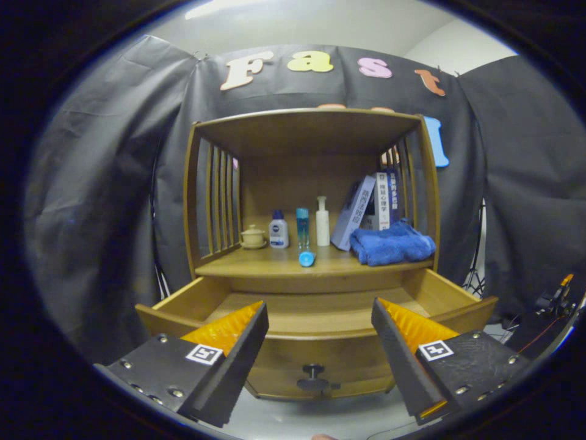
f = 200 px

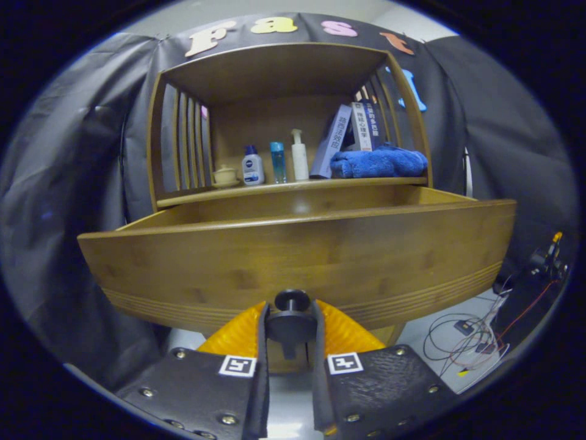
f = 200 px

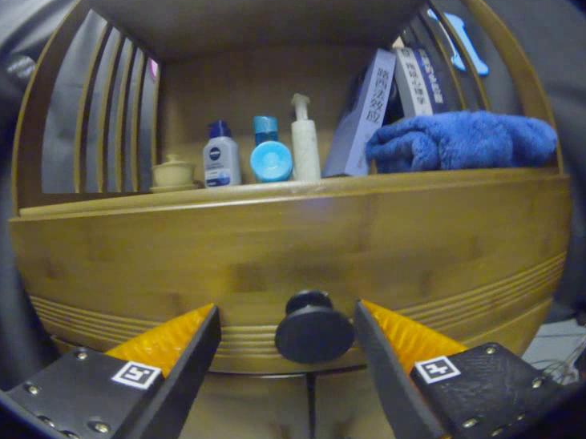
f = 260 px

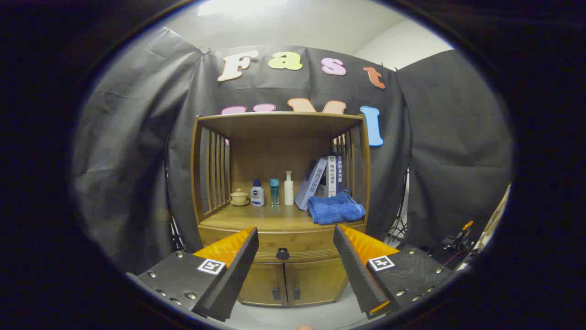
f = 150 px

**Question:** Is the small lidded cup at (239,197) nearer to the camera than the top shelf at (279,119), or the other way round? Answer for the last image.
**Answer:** the top shelf

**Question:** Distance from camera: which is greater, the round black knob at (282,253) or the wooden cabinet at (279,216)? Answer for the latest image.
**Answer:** the wooden cabinet

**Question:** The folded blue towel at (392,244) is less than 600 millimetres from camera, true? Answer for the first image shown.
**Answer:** yes

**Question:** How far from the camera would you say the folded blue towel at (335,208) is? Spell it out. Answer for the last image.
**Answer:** four hundred thirty-eight millimetres

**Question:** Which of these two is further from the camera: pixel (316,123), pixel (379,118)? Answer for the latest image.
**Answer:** pixel (379,118)

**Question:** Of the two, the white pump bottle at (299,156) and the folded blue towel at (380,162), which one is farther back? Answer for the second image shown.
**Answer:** the white pump bottle

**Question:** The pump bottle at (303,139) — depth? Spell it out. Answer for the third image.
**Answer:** four hundred thirty-eight millimetres

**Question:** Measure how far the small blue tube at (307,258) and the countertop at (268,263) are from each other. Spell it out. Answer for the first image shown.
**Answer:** one hundred five millimetres

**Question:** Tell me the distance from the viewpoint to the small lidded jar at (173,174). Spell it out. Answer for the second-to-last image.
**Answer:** three hundred ninety-three millimetres

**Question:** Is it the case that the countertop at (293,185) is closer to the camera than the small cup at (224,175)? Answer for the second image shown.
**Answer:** yes

